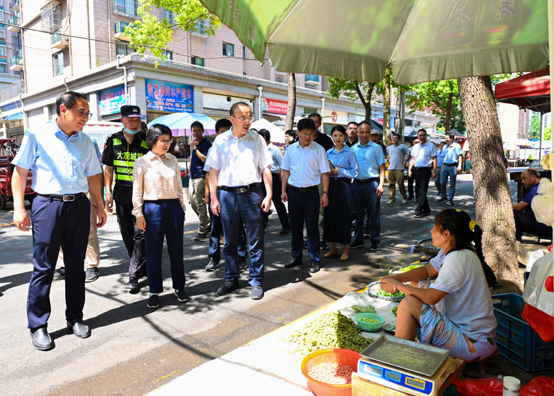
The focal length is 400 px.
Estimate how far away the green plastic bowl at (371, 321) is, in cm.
366.8
